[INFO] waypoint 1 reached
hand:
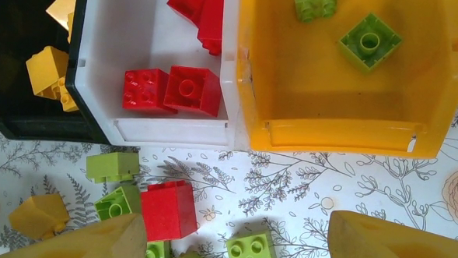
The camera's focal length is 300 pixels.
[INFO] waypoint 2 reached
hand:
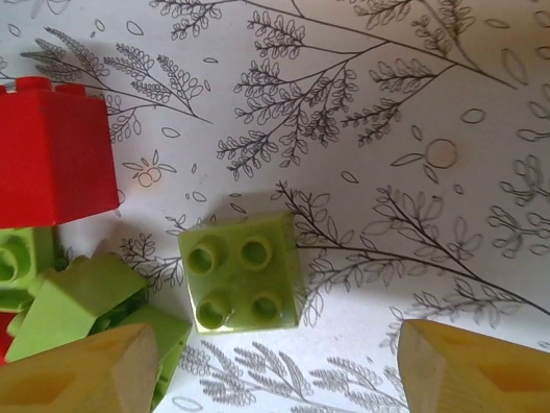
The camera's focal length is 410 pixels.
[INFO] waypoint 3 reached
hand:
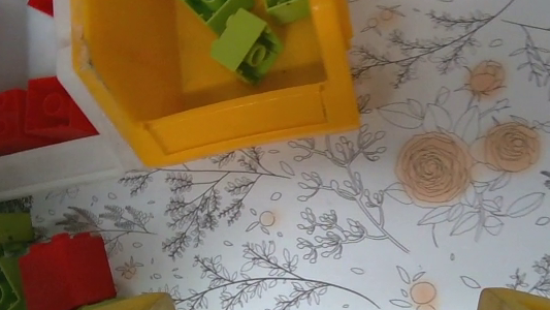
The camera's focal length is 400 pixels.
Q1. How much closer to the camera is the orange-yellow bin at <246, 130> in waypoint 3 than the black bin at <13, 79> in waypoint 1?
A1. 83 mm.

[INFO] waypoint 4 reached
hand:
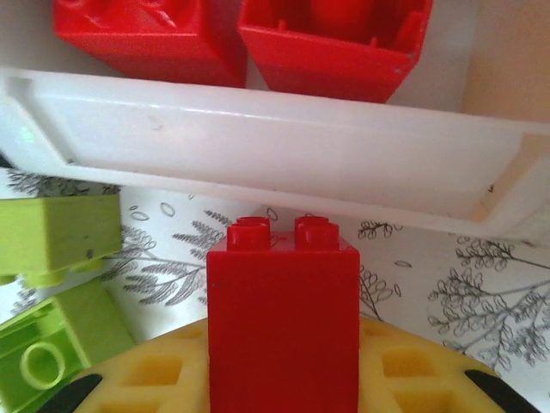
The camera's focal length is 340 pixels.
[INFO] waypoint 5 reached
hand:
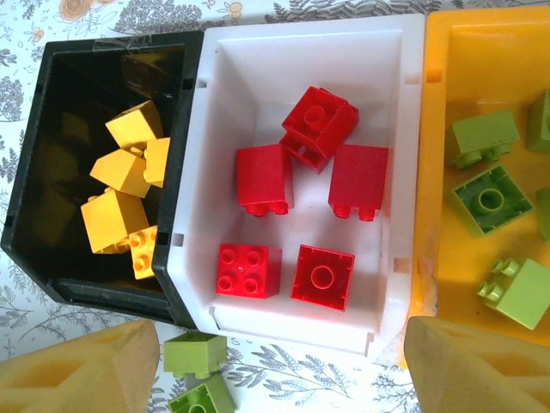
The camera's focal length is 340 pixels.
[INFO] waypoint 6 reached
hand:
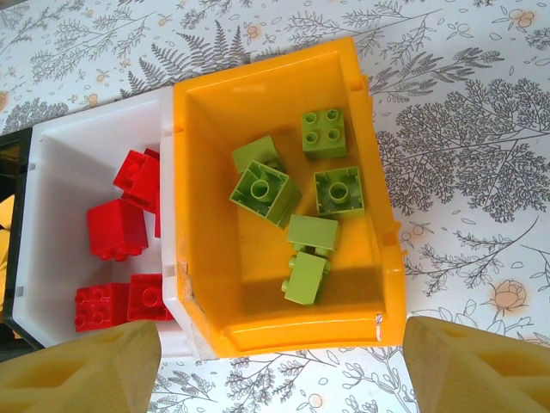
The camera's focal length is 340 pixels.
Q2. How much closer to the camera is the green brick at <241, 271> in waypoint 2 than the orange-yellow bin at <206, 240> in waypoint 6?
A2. 95 mm.

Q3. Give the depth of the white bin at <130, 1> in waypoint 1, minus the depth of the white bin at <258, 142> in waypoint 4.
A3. 198 mm.

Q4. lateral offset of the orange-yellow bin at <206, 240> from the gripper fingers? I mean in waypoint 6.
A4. Left 45 mm.

